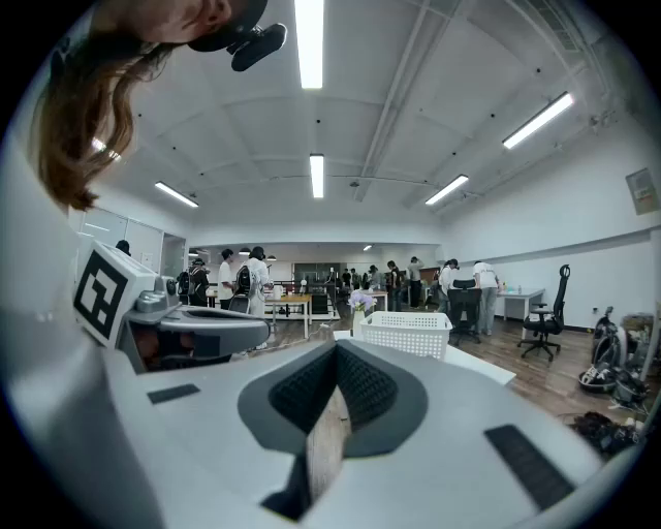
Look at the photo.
In camera coordinates, the point at (x=334, y=165) has a depth of 11 ft.
The distance from the camera to the point at (x=239, y=192) is 13 ft.
The photo places the point at (x=368, y=242) at a depth of 15 ft.
Going straight from the basket @ (x=403, y=334) to the point at (x=423, y=207) covers 18 ft.
From the viewpoint of this photo, the point at (x=380, y=176) is 11 ft away.
Seen from the camera, the point at (x=324, y=228) lies at a depth of 14 ft.
From the point at (x=239, y=192) to the point at (x=380, y=176) it is 13 ft.
The camera is separated from the point at (x=217, y=194) by 13 ft.
